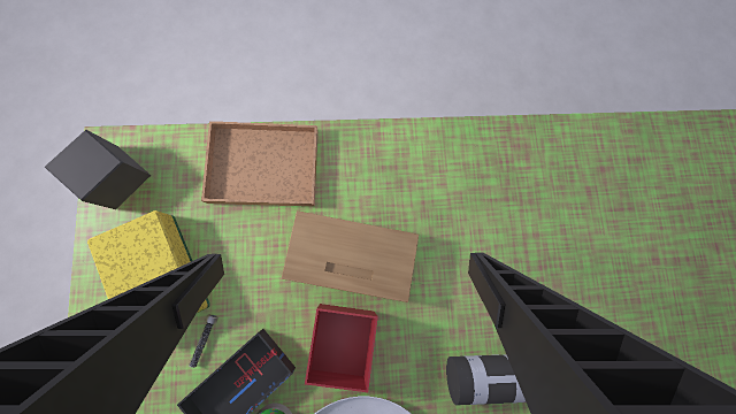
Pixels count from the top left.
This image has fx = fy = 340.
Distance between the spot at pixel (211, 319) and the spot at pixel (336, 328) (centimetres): 13.6
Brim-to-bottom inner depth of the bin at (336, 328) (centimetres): 4.3
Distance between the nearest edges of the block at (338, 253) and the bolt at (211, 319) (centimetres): 8.3
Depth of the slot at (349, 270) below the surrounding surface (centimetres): 0.5
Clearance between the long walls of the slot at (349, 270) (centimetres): 1.0
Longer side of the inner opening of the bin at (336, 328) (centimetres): 6.8
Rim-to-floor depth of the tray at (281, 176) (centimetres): 1.4
